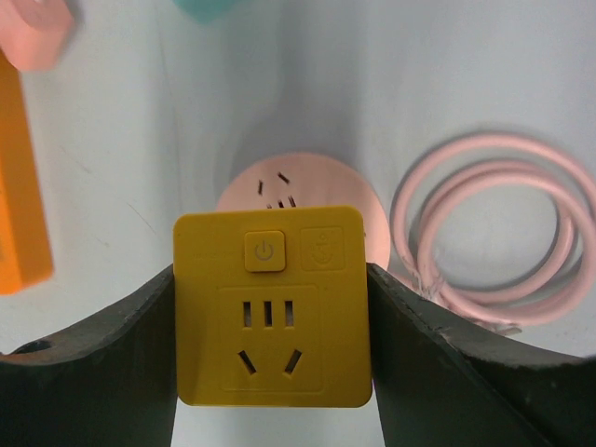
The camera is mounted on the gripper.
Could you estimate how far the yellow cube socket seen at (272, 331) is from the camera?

4.5 inches.

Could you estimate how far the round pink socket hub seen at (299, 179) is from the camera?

8.4 inches.

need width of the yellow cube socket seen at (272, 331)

2.2 inches.

